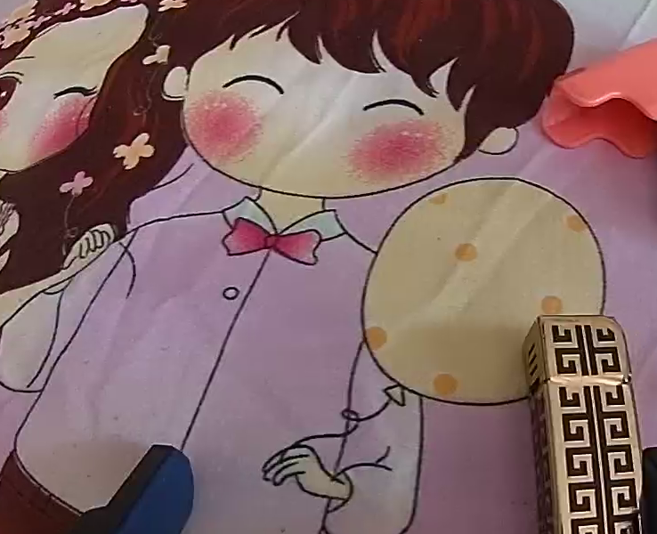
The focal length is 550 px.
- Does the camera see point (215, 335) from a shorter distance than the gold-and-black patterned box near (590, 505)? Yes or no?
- No
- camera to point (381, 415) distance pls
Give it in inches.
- Point (381, 415) sits about 4.6 in away.
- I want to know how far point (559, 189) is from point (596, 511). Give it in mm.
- 88 mm or so.
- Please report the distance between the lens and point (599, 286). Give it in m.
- Point (599, 286) sits about 0.126 m away.
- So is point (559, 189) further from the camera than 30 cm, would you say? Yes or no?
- No
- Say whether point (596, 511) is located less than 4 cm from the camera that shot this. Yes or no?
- No
